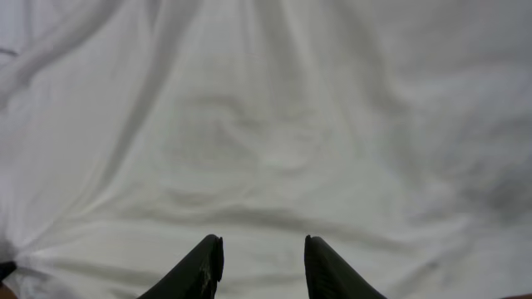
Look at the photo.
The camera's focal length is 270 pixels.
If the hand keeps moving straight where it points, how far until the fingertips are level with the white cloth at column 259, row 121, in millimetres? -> approx. 93 millimeters
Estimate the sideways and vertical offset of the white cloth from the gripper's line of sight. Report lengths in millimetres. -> 3 millimeters to the left, 15 millimeters up
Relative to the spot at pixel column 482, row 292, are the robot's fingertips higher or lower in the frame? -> higher
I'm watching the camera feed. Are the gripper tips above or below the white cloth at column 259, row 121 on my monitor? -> below
